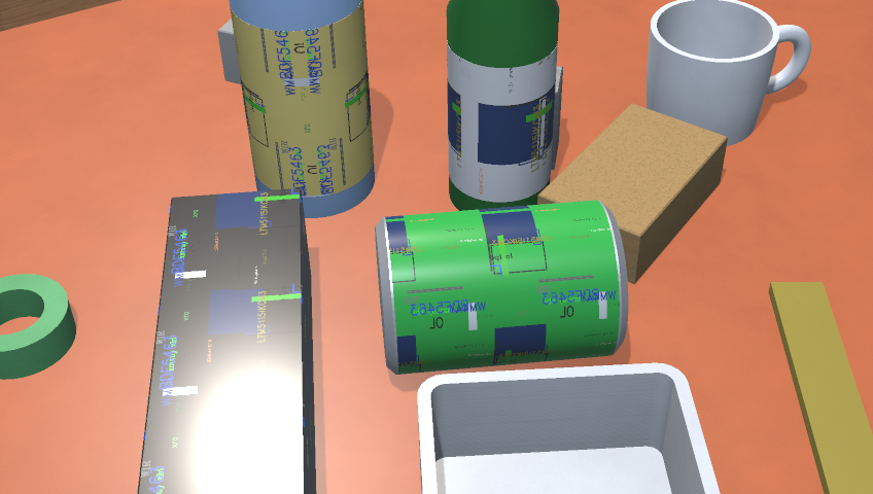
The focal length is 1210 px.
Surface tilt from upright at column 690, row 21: 1°
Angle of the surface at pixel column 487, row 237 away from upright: 80°
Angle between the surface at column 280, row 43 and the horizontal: 90°
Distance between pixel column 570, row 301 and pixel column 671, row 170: 140 mm
